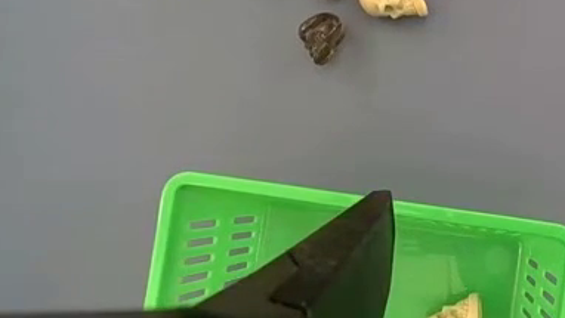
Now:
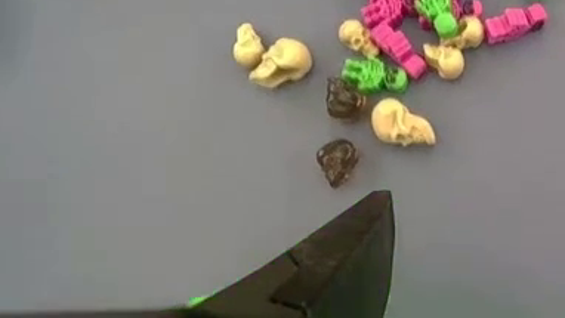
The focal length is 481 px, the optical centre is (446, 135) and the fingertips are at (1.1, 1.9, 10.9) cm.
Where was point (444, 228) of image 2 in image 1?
[438, 105]
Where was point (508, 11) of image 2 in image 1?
out of view
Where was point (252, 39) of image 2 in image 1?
out of view
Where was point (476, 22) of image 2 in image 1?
out of view
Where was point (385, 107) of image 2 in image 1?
out of view
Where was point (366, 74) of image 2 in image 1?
out of view
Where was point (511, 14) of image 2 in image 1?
out of view
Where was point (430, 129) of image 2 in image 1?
out of view
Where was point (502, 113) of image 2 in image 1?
out of view
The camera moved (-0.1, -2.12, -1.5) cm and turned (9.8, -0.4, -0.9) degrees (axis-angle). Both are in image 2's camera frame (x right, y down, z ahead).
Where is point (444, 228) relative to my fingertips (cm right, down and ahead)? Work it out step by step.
Same point in image 1: (438, 105)
Lens distortion: small
Without the rotation = (438, 105) rotated by (-9.8, 0.4, 0.9) degrees = (441, 187)
Shift in y = 187 - 228 = -41 px
Pixels from centre = 187 - 135 = 52 px
Depth = (focal length * move down - pixels from centre * move ahead) / shift = (481 * (-2.12) - 52 * (-1.5)) / (-41) = (-1019.72 - (-78)) / (-41) = -941.72 / (-41) = 23.0 cm
Right of the camera = (x - centre x) * depth / focal length = (444 - 446) * 23.0 / 481 = -0.1 cm
Down from the camera = (y - centre y) * depth / focal length = (228 - 135) * 23.0 / 481 = 4.4 cm
Offset = (right, down, depth) - fingertips = (-0.1, 4.4, 23.0) - (1.1, 1.9, 10.9) = (-1.2, 2.5, 12.1) cm
Would the fingertips close on that exact spot? no
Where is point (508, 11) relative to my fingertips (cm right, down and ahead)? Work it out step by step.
Same point in image 1: out of view, so can't triangulate
Depth by eye ~ 25.0 cm
Right of the camera = (x - centre x) * depth / focal length = (508 - 446) * 25.0 / 481 = 3.2 cm
Down from the camera = (y - centre y) * depth / focal length = (11 - 135) * 25.0 / 481 = -6.4 cm
Offset = (right, down, depth) - fingertips = (3.2, -6.4, 25.0) - (1.1, 1.9, 10.9) = (2.1, -8.3, 14.1) cm
Would the fingertips close on that exact spot? no
